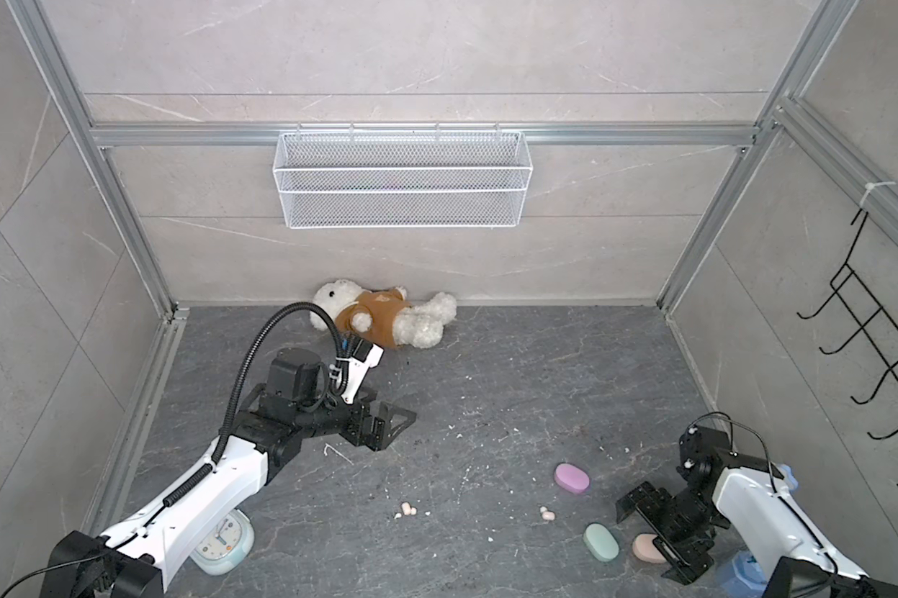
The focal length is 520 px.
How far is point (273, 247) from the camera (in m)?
1.15
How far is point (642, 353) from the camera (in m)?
1.15
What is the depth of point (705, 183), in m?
1.04
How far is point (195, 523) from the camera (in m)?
0.49
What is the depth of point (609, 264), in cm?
119.4
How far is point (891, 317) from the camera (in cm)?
71.0
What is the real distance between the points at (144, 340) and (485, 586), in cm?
89.8
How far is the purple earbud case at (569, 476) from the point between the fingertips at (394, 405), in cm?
36.2
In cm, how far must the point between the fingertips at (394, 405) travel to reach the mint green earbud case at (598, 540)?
40.8
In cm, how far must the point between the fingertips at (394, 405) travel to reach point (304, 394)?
18.9
